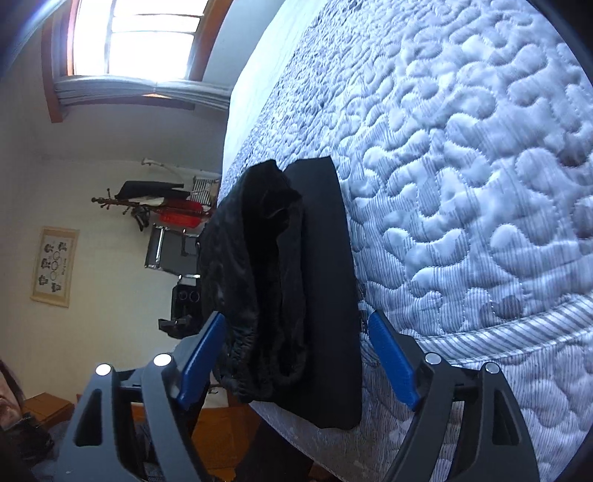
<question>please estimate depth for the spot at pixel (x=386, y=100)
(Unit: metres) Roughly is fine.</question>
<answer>0.14</answer>
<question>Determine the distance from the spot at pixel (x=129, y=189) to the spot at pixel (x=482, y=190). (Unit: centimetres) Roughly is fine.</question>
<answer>245</answer>
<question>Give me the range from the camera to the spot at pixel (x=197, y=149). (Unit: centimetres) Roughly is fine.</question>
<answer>229</answer>
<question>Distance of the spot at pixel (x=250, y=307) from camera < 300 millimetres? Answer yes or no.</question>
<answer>Yes.</answer>
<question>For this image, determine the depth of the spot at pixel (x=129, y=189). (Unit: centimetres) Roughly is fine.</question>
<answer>173</answer>
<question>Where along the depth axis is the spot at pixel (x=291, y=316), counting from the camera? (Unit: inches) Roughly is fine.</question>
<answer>5</answer>
